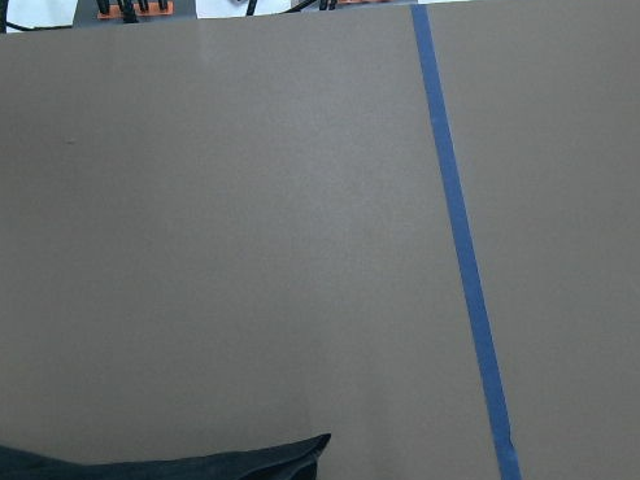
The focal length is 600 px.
- What's the distance from my viewpoint to pixel (387, 155)?
- roughly 35.4 cm
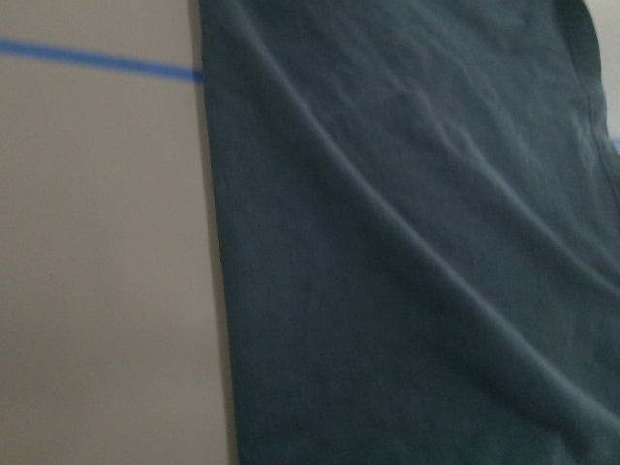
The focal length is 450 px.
- What's the distance from my viewpoint to pixel (455, 435)?
- roughly 25.0 cm
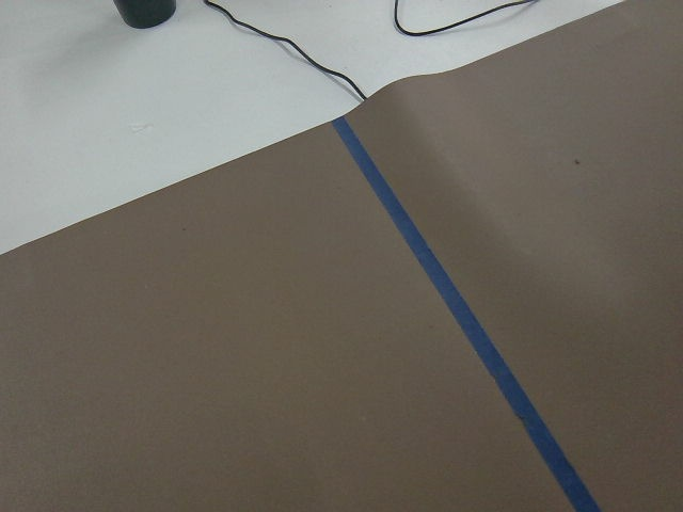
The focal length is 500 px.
- What's the distance from my viewpoint to pixel (600, 316)?
- roughly 26.9 cm
